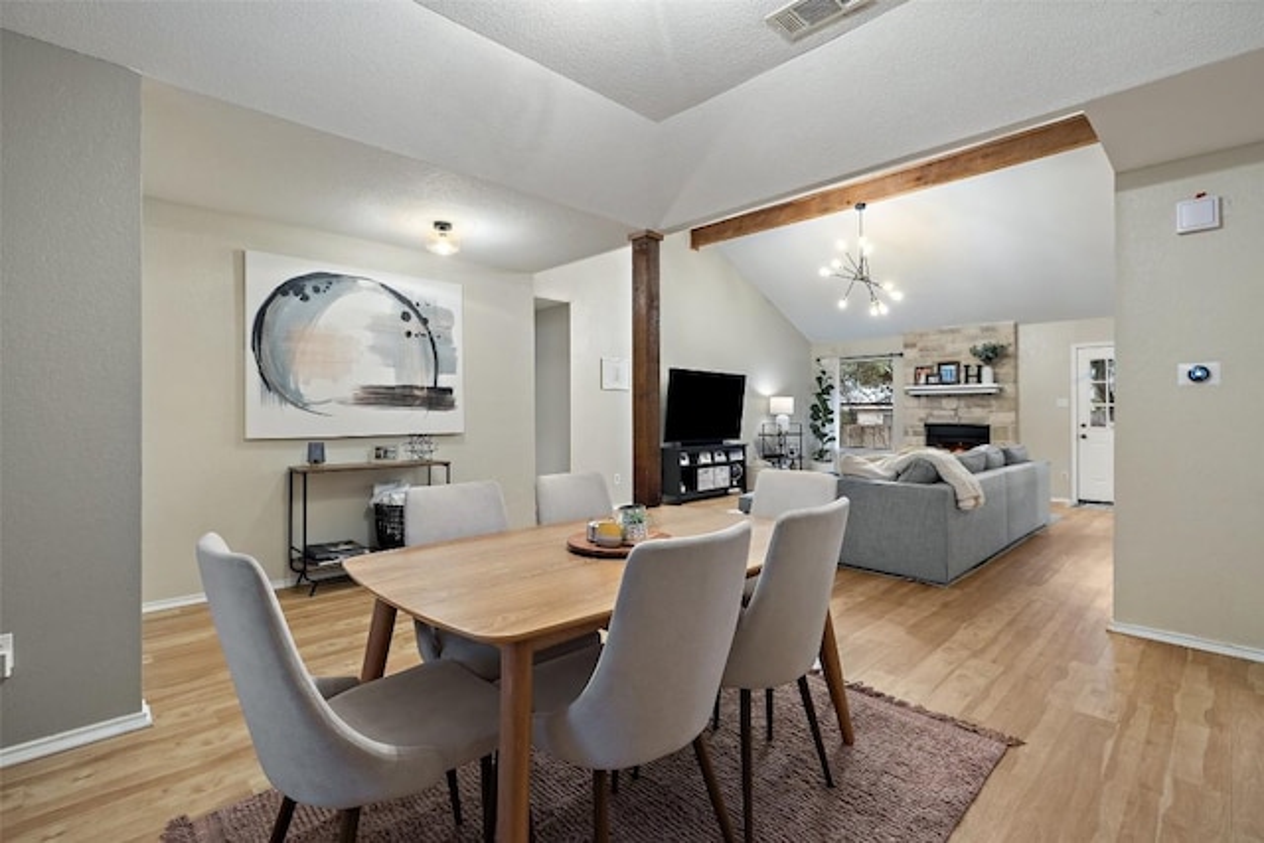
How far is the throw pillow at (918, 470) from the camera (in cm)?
403.1
